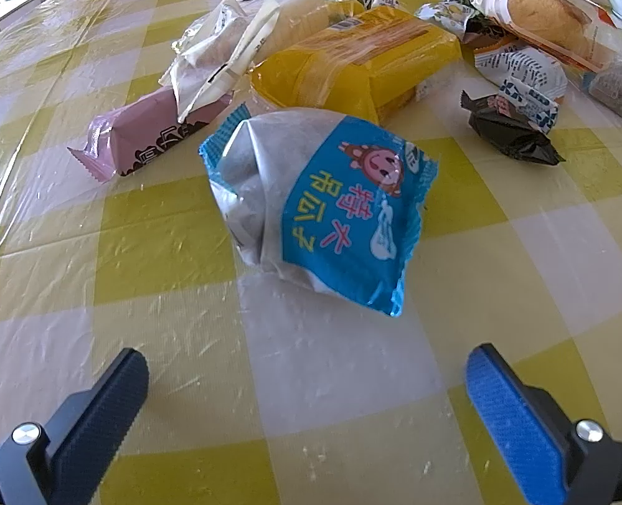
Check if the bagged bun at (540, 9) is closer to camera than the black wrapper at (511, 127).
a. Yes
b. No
b
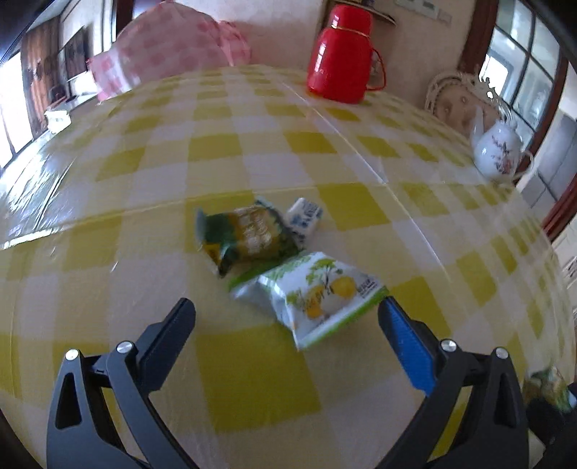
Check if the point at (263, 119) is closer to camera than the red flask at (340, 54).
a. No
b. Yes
b
